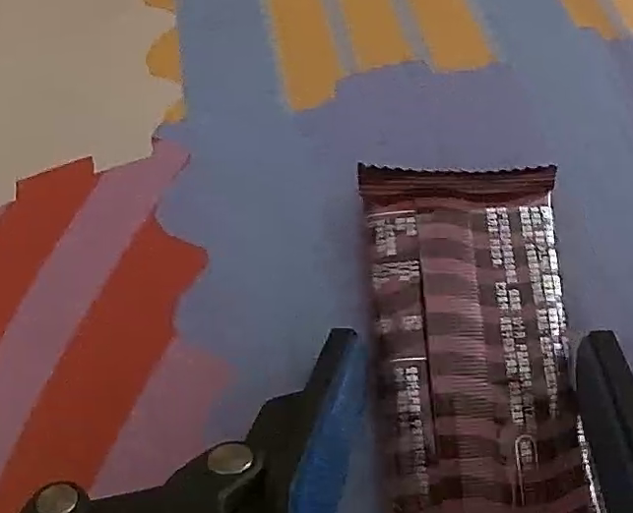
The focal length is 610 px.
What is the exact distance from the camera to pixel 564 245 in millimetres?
132

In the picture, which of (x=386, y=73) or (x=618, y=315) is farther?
(x=386, y=73)

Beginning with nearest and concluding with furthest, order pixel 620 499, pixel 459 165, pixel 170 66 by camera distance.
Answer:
1. pixel 620 499
2. pixel 459 165
3. pixel 170 66

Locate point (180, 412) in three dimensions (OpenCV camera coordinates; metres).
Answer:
(-0.031, 0.035, 0.131)

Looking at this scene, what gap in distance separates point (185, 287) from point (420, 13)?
98 millimetres

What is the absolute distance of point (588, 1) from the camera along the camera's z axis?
0.510 feet

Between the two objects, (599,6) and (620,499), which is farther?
(599,6)

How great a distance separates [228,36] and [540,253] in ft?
0.34

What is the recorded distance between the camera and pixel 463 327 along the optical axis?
0.12 meters

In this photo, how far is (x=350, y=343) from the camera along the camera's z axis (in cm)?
11.6

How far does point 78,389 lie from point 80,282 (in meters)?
0.03

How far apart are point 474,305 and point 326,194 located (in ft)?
0.15

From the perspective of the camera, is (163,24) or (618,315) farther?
(163,24)

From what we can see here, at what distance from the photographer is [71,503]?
0.259ft

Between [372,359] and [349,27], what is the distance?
91 millimetres

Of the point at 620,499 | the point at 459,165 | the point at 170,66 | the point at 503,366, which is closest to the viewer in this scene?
the point at 620,499

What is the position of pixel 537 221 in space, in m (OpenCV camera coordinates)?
(0.048, -0.007, 0.125)

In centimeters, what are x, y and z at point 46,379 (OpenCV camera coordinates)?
(-6.7, 3.1, 13.7)

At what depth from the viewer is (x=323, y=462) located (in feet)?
0.30

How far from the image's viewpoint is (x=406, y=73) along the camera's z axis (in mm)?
153

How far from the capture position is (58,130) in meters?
0.16

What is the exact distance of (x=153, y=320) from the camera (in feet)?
0.45

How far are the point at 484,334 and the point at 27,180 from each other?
0.13 m
